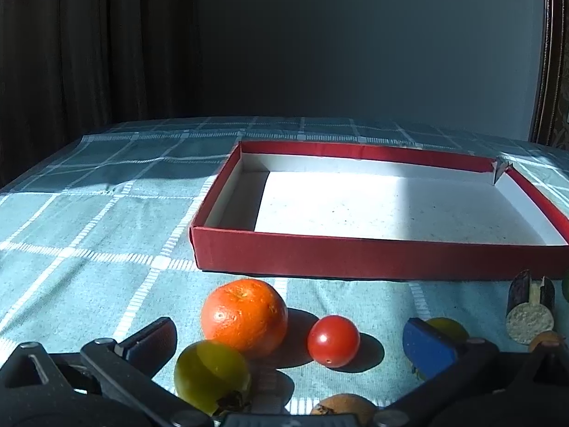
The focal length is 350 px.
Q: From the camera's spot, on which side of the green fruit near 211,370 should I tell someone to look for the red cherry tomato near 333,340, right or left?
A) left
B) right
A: B
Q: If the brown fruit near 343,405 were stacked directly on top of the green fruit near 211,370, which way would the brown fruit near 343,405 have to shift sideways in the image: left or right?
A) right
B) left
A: B
